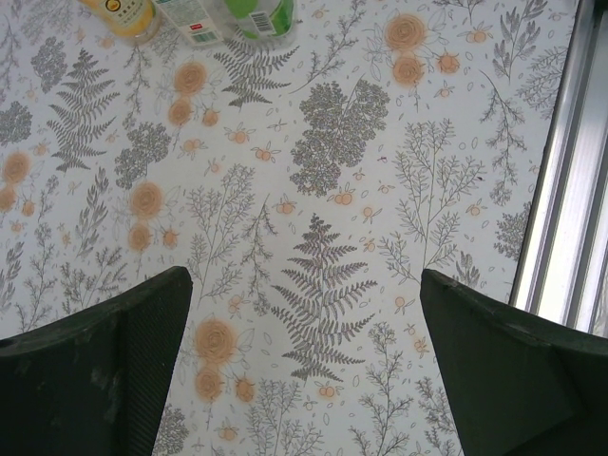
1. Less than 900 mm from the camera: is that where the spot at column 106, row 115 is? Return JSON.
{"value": true}
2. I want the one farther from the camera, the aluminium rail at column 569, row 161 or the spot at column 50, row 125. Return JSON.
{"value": "spot at column 50, row 125"}
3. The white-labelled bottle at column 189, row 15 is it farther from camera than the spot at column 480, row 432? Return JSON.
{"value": true}
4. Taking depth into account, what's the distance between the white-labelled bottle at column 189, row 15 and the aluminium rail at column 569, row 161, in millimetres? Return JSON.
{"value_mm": 383}
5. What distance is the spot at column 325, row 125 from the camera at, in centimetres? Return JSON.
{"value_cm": 38.0}
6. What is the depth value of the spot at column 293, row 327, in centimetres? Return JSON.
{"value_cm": 36.1}
